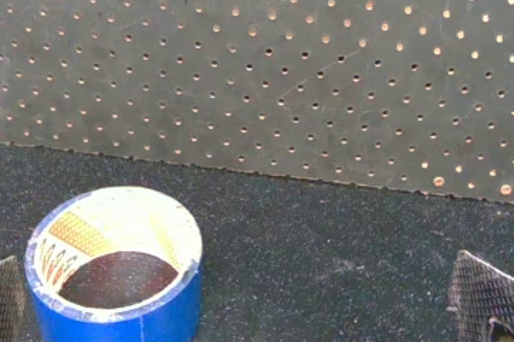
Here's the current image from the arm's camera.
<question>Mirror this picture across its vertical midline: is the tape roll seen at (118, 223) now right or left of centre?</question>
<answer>right</answer>
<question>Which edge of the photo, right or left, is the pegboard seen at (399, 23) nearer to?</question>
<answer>right</answer>
